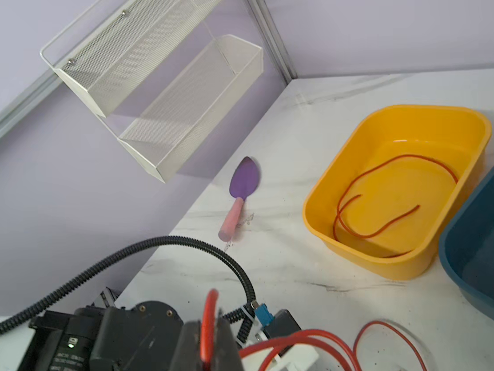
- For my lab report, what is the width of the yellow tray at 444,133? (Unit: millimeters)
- 175 millimeters
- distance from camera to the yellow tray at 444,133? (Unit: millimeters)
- 436 millimeters
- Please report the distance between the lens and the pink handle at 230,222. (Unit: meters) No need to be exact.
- 0.57 meters
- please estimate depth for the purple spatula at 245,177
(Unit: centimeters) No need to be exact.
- 66 centimeters
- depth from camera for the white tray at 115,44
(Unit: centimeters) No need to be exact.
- 59 centimeters
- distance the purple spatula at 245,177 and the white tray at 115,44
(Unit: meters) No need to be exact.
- 0.37 meters
